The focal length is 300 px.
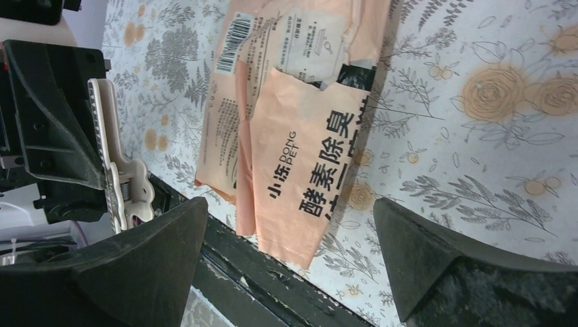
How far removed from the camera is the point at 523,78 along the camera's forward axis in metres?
0.218

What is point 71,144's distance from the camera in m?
0.209

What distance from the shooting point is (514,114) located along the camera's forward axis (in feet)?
0.728

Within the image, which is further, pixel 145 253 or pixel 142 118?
pixel 142 118

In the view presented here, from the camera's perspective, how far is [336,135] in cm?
27.2

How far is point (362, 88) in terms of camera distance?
256mm

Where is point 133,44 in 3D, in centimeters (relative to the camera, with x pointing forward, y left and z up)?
(55.6, 30.2, 23.3)

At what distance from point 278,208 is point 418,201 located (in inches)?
5.06

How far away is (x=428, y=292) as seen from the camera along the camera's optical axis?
0.091m

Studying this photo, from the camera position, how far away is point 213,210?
1.400 feet

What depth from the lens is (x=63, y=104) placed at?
0.698 feet

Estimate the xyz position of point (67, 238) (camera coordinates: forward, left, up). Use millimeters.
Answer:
(727, 559, -178)

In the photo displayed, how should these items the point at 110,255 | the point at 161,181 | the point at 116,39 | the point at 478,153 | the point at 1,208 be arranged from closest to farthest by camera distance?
the point at 110,255
the point at 478,153
the point at 1,208
the point at 161,181
the point at 116,39

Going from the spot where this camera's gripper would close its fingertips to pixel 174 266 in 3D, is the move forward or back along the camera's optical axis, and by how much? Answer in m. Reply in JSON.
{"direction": "back", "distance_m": 0.041}

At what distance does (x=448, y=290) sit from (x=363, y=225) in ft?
0.714

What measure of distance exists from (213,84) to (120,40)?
39.0 centimetres

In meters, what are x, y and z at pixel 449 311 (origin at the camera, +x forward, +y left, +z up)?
(0.079, -0.043, -0.039)

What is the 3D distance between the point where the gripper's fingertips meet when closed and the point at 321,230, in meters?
0.137

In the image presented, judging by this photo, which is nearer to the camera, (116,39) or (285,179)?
(285,179)

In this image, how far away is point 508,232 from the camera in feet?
0.739

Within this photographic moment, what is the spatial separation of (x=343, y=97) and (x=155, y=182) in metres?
0.393

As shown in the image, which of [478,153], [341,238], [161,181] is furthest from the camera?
[161,181]

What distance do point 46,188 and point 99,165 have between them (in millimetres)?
290

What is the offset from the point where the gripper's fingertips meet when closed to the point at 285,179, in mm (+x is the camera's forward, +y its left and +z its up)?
(137, 5, 6)

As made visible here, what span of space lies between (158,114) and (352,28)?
0.387 m

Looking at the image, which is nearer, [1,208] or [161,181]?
[1,208]

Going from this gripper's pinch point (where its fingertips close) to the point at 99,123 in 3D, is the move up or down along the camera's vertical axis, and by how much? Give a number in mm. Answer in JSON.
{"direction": "up", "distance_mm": 46}
